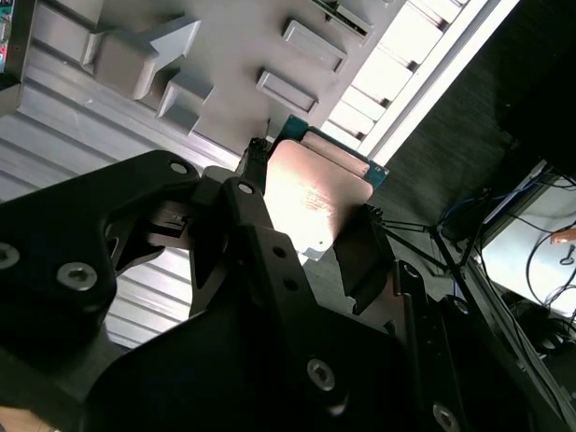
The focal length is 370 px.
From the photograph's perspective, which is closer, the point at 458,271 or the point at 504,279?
the point at 458,271

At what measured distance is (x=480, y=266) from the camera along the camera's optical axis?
1121mm

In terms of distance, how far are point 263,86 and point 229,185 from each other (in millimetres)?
250

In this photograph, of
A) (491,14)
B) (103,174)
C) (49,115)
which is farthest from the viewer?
(49,115)

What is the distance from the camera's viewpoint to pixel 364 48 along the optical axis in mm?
325

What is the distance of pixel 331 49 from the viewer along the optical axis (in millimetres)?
315

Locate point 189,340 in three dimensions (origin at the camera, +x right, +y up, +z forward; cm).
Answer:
(-1.8, -2.2, 6.6)

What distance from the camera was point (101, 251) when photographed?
0.068m

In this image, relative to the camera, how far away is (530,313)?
65.52 inches

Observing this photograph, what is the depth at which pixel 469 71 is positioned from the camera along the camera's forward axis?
114.4 cm

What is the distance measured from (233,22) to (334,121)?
0.424ft

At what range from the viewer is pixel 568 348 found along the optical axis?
170.2 cm

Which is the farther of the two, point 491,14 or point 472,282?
point 472,282

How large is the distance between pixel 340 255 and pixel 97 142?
13.14 inches

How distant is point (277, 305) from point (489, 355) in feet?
0.203

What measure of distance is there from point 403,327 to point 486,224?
136.8 centimetres

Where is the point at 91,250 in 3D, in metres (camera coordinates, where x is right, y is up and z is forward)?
(-0.036, -0.006, 0.067)

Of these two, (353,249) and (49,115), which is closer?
(353,249)

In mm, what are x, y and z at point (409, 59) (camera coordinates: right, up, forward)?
(110, 143, 336)

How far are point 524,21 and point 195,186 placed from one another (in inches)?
52.20

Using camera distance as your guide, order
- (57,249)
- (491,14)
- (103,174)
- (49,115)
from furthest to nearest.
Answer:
1. (49,115)
2. (491,14)
3. (103,174)
4. (57,249)

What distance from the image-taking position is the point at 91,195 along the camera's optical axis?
0.079m

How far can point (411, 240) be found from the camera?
1.410 meters
